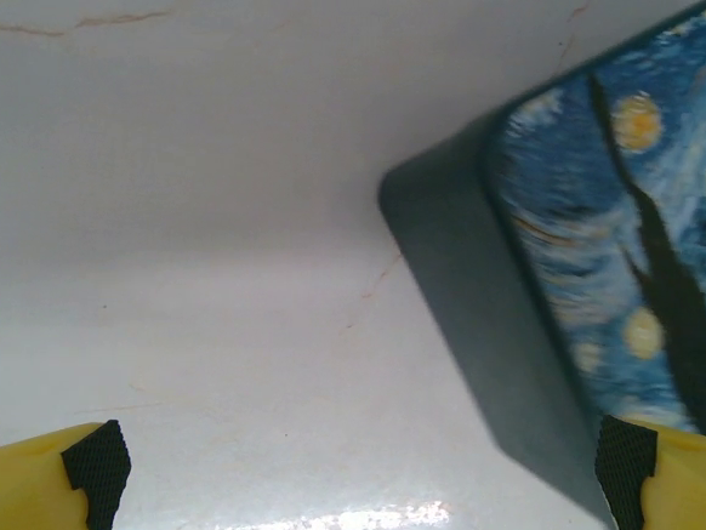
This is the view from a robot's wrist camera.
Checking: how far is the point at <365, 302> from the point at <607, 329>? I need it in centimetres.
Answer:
8.2 centimeters
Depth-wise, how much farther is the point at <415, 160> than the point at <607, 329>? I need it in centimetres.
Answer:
5.4 centimeters
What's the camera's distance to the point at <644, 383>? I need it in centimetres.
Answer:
10.9 centimeters
